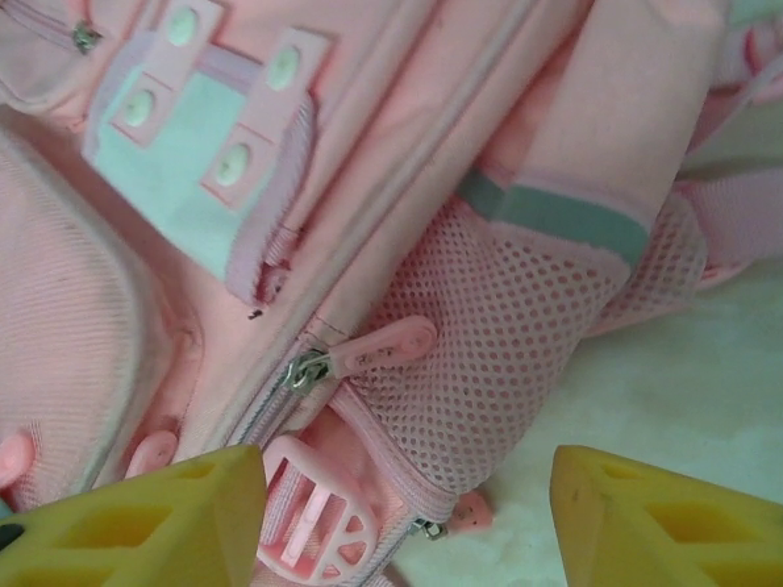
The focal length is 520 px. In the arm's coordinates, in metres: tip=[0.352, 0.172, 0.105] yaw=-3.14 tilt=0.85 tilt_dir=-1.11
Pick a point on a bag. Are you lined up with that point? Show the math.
Bag: pixel (287, 270)
Spot straight below the gripper: (531, 450)
Gap right in the image: about -0.048 m
Gap up in the image: about 0.051 m
Image right, in the arm's axes = (cos(yaw), sin(yaw)) = (cos(-3.14), sin(-3.14)) = (-1.000, -0.002)
Image up, in the arm's axes = (-sin(yaw), cos(yaw)) = (0.002, -1.000)
Move = gap right * image right + gap up * image up = -0.048 * (-1.000, -0.002) + 0.051 * (0.002, -1.000) = (0.048, -0.051) m
New position = tip + move = (0.352, 0.172) + (0.048, -0.051) = (0.400, 0.121) m
Length of the move = sqrt(0.048^2 + (-0.051)^2) = 0.070 m
Lined up (within 0.02 m)? 0.070 >= 0.02, so no
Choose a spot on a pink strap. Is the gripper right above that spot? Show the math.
Pink strap: pixel (769, 212)
Spot straight below the gripper: (531, 450)
Gap right in the image: about 0.078 m
Gap up in the image: about 0.068 m
Image right, in the arm's axes = (cos(yaw), sin(yaw)) = (cos(-3.14), sin(-3.14)) = (-1.000, -0.002)
Image up, in the arm's axes = (-sin(yaw), cos(yaw)) = (0.002, -1.000)
Move = gap right * image right + gap up * image up = 0.078 * (-1.000, -0.002) + 0.068 * (0.002, -1.000) = (-0.078, -0.068) m
New position = tip + move = (0.352, 0.172) + (-0.078, -0.068) = (0.274, 0.104) m
Length of the move = sqrt((-0.078)^2 + (-0.068)^2) = 0.103 m
Lined up (within 0.02 m)? 0.103 >= 0.02, so no
